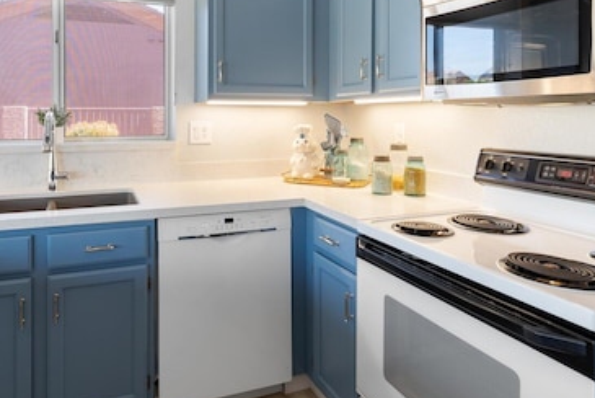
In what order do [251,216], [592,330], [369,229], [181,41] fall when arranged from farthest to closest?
1. [181,41]
2. [251,216]
3. [369,229]
4. [592,330]

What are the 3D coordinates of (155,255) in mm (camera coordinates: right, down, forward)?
(-592, 227, 1894)

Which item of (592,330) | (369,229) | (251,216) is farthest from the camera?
(251,216)

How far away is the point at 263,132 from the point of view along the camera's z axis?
271cm

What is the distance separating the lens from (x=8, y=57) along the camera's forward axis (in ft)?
7.08

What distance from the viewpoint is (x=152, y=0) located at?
92.2 inches

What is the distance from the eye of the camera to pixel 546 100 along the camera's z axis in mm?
1559

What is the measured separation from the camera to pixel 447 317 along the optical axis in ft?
4.41

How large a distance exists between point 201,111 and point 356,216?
120 cm

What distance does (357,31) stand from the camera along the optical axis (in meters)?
2.22

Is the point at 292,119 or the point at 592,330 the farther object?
the point at 292,119

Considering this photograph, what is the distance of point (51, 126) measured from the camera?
206cm

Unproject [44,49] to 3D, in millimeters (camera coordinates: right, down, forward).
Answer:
(-1334, -782, 2226)

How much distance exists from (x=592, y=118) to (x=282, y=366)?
1.58 m

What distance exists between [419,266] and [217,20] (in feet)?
4.91

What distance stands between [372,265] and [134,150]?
4.67ft

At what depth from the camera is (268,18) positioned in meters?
2.28

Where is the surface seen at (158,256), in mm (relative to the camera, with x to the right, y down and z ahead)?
(-578, 233, 1895)

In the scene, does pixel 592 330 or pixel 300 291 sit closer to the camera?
pixel 592 330

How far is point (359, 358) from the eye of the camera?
177 centimetres

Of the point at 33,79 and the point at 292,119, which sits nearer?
the point at 33,79

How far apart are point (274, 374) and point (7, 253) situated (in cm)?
125

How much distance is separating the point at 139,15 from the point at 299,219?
1.45 metres
